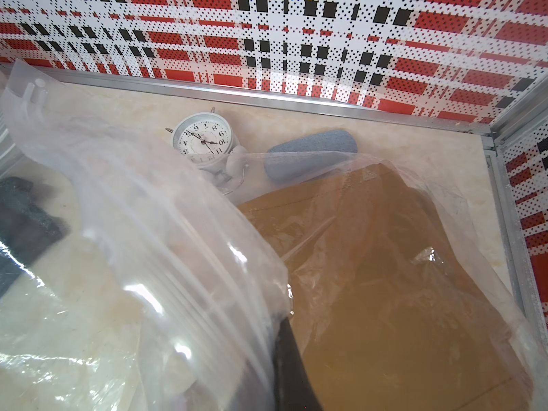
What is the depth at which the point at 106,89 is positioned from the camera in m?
0.505

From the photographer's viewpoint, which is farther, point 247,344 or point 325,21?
point 325,21

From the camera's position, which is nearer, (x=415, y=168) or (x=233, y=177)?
(x=233, y=177)

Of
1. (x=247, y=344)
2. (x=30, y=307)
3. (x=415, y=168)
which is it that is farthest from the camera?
(x=415, y=168)

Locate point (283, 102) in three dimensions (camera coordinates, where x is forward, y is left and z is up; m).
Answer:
(0.500, -0.019, 0.211)

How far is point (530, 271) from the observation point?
38.6 centimetres

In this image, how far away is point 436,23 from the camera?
1.133 ft

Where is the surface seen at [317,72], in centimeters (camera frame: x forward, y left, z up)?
(45.1, -8.5, 24.3)

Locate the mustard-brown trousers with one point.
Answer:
[384, 285]

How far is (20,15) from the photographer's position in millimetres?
434

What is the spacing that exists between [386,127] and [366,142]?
5.8 centimetres

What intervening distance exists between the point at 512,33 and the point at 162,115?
0.597 m

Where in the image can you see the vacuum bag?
(152, 232)

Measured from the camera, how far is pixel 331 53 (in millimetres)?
414

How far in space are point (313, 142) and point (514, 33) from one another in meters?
0.314

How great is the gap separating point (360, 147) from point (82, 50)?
0.624m

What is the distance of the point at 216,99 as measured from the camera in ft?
1.656

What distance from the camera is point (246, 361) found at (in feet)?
0.232

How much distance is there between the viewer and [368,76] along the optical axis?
0.439 m
